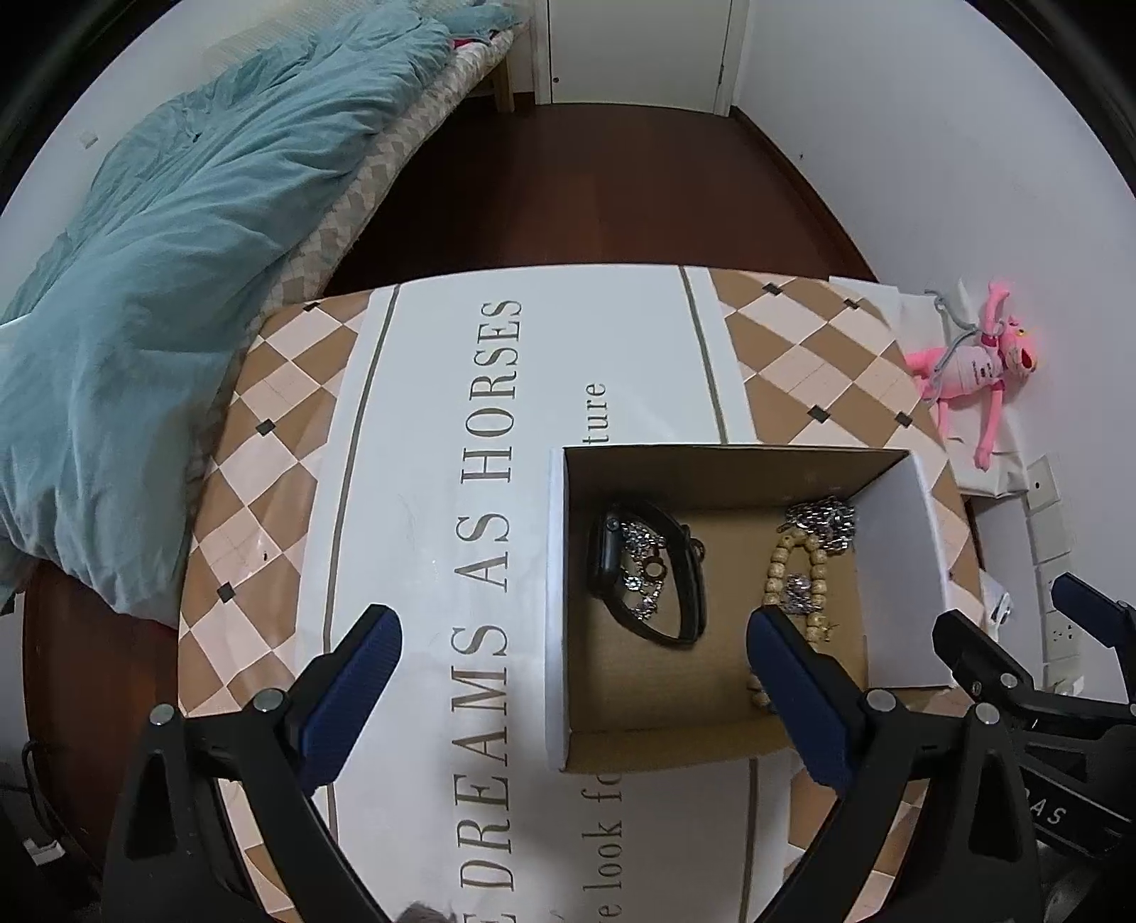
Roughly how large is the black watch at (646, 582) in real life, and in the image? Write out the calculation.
Real span ≈ 6.6 cm
Edge pixels: (646, 500), (646, 639)
Apparent span = 639 - 500 = 139 px
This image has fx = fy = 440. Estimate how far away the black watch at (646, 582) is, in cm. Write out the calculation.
Distance = focal length * real span / apparent span = 440 * 6.6 / 139 = 20.9 cm
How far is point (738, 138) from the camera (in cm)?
132.6
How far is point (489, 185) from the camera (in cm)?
109.4
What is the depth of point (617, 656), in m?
0.197
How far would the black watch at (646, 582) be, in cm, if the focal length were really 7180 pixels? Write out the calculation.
Distance = focal length * real span / apparent span = 7180 * 6.6 / 139 = 340.9 cm
